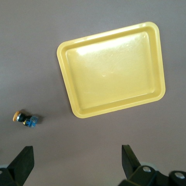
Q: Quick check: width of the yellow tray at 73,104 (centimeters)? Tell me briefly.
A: Somewhere near 33.3 cm.
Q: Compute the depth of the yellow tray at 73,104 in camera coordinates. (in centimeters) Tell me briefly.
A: Around 51.9 cm.
